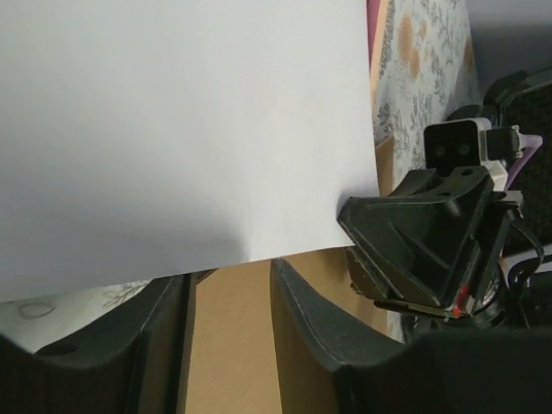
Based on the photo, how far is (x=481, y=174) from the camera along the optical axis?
0.290 metres

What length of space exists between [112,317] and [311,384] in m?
0.043

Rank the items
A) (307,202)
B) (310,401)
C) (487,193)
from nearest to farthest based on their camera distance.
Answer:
(310,401)
(307,202)
(487,193)

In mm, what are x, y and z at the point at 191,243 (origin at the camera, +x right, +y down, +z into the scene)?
(-31, 13, 161)

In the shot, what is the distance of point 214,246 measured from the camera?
17.1 centimetres

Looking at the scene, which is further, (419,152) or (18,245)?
(419,152)

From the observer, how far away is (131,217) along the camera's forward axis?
14.0cm

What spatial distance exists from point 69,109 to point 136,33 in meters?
0.034

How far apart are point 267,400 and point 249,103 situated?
0.563ft

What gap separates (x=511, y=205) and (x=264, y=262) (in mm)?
165

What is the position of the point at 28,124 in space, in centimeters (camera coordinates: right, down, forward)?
(-6.5, -2.2, 11.1)

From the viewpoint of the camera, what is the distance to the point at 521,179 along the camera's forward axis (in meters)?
0.667

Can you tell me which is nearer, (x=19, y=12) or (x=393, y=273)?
(x=19, y=12)

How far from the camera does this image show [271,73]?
0.620 ft

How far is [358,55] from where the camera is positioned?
0.244 metres

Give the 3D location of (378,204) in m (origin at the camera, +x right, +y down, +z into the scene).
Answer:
(0.054, -0.001, 0.243)

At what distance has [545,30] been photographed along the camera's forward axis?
2.004 ft

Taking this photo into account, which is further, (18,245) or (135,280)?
(135,280)

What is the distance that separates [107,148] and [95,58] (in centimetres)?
2.7

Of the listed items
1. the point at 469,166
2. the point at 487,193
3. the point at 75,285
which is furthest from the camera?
the point at 469,166

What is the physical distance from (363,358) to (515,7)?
0.654 meters

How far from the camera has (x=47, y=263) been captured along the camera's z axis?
0.391 ft

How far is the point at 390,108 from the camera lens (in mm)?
377
